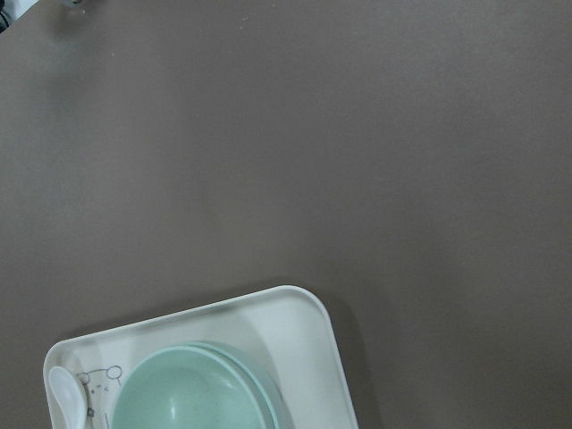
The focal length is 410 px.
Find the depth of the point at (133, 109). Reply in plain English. The distance from the camera to the point at (133, 109) is 40cm.
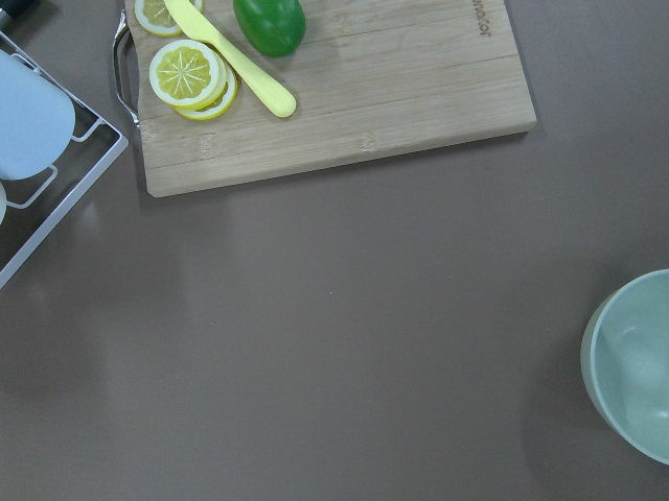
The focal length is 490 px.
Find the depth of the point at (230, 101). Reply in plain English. The distance from the camera to the point at (230, 101) is 40cm.
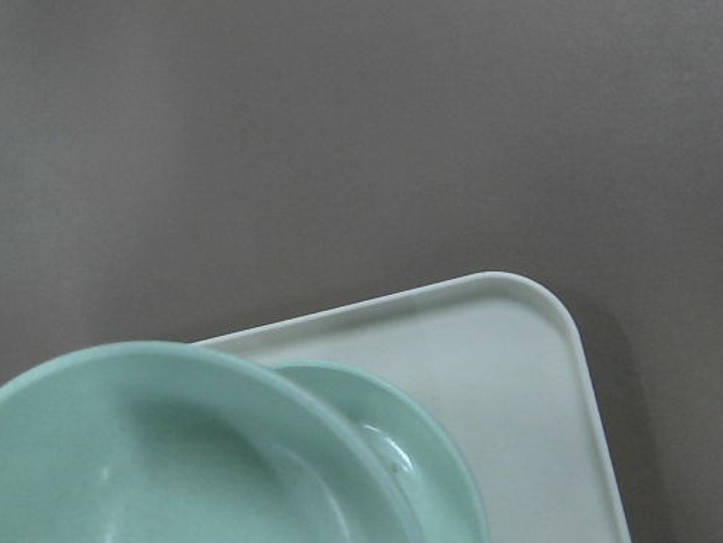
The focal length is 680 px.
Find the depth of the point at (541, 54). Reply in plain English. The distance from the camera to the point at (541, 54) is 29cm.
